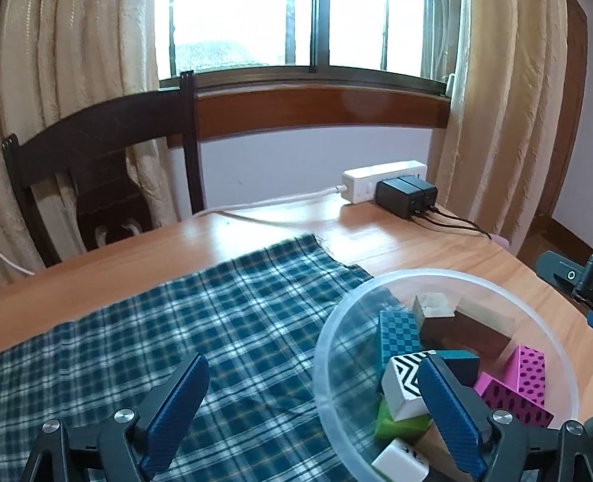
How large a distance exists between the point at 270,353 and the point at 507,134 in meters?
1.192

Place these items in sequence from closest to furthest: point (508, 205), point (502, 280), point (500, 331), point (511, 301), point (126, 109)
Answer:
point (500, 331) < point (511, 301) < point (502, 280) < point (126, 109) < point (508, 205)

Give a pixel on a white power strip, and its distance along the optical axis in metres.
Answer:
[358,183], 0.439 metres

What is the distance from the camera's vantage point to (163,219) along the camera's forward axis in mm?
593

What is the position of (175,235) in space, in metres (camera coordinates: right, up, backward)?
(-0.192, 0.013, -0.433)

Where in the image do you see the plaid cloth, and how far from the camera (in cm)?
(171,324), 24.8 cm

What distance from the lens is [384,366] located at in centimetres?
16.7

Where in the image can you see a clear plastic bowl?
[322, 357]

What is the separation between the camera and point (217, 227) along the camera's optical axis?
0.450 m

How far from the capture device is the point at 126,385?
7.41 inches

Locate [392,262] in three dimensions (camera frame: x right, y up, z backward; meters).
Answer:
(0.113, -0.024, -0.326)

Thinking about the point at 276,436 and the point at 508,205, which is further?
the point at 508,205

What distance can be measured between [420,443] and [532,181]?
54.99 inches

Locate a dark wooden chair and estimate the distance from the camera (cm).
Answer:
(100,169), 44.4 cm

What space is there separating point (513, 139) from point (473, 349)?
110.1cm

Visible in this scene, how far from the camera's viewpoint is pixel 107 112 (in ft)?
1.317

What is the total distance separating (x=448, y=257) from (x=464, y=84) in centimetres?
71.9

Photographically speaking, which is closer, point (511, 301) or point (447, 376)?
point (447, 376)

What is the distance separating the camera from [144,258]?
0.387 m

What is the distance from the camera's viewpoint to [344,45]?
76.0cm

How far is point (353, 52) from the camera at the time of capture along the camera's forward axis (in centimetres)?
78.2
